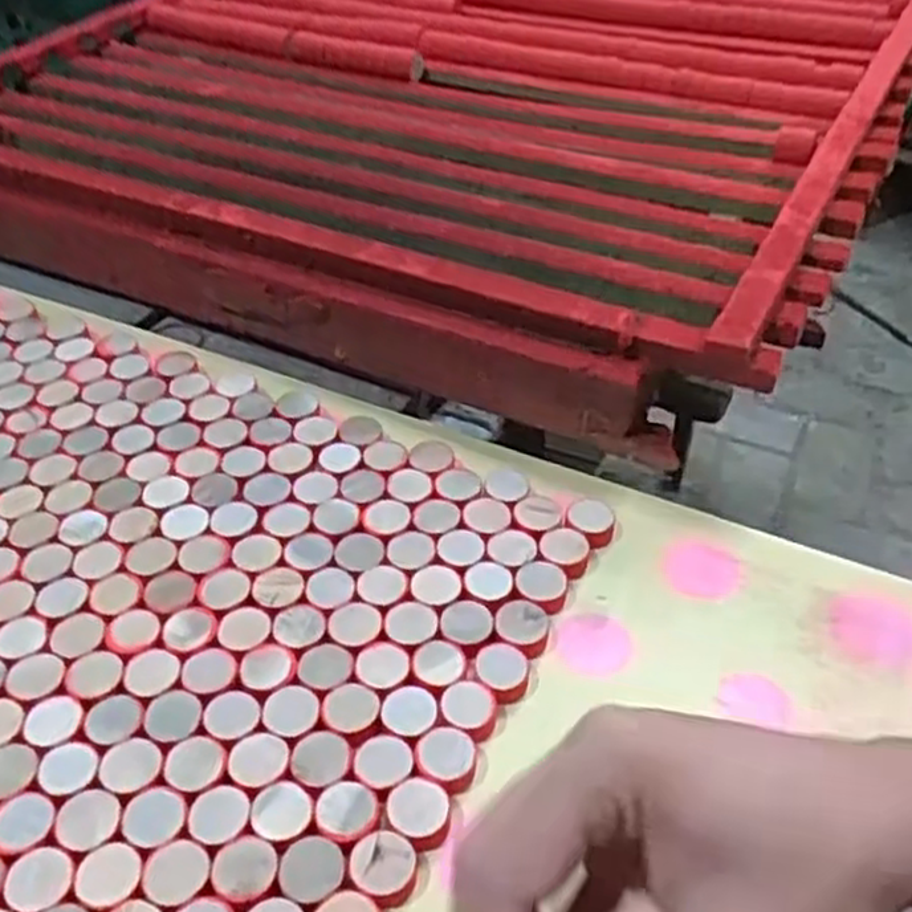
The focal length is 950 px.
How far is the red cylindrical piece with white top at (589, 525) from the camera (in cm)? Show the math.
Endpoints: (592, 499), (592, 548)
Physical size ≈ 2.2 cm
Apparent size = 548 − 499 = 49 px
Distance = focal length × physical size ÷ apparent size = 950 × 2.2 ÷ 49 = 42.7 cm
